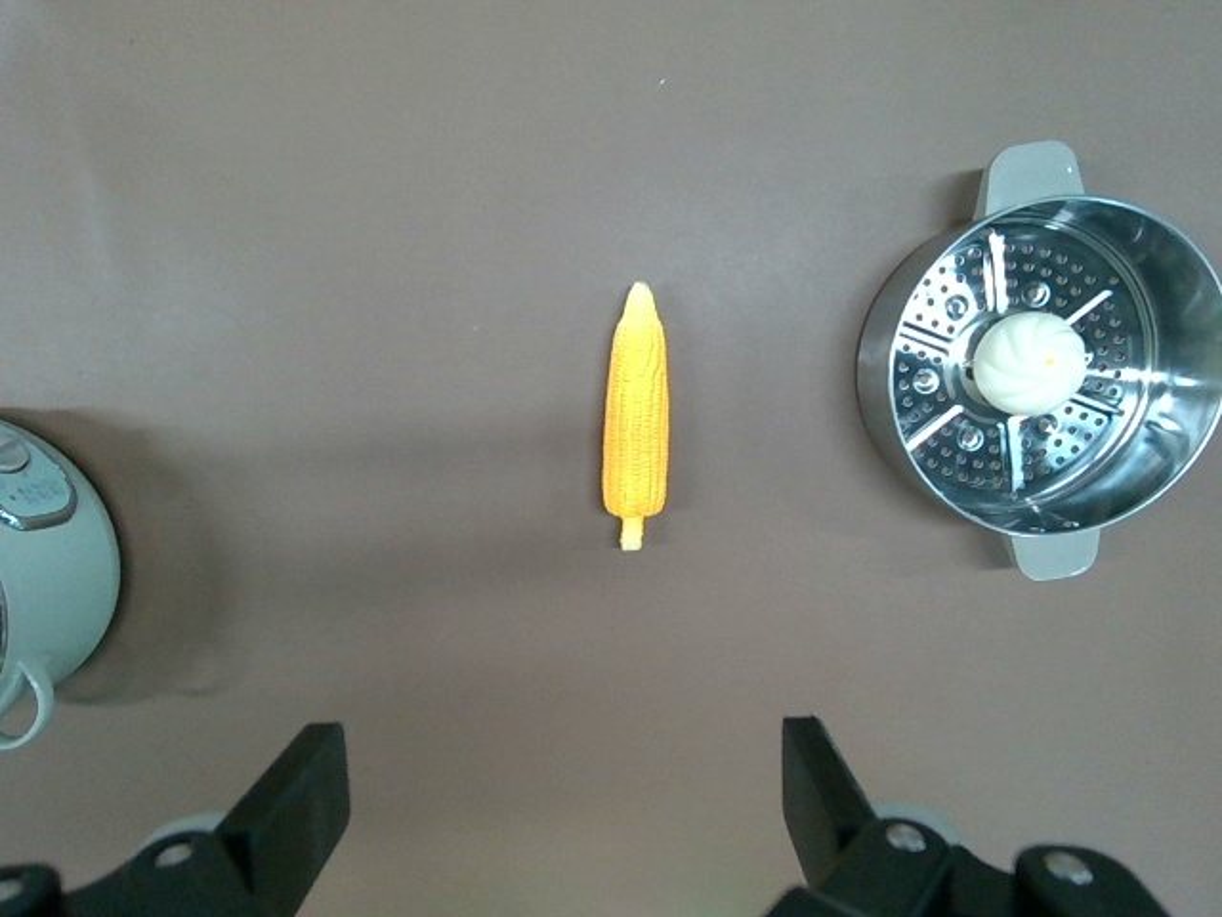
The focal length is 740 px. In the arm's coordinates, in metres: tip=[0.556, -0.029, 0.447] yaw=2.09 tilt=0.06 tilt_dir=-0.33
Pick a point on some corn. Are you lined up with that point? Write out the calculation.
Corn: pixel (634, 425)
Spot straight below the gripper: (621, 456)
Error right in the picture ≈ 0.011 m
Error up in the picture ≈ 0.025 m
Picture right, in the arm's axes = (cos(yaw), sin(yaw)) = (cos(2.09), sin(2.09)) = (-0.496, 0.868)
Picture up, in the arm's axes = (-sin(yaw), cos(yaw)) = (-0.868, -0.496)
Move = error right * picture right + error up * picture up = 0.011 * (-0.496, 0.868) + 0.025 * (-0.868, -0.496) = (-0.027, -0.003) m
Target = tip + move = (0.556, -0.029) + (-0.027, -0.003) = (0.529, -0.032) m
Distance to move = sqrt((-0.027)^2 + (-0.003)^2) = 0.027 m
Lined up (within 0.02 m)? 0.027 >= 0.02, so no
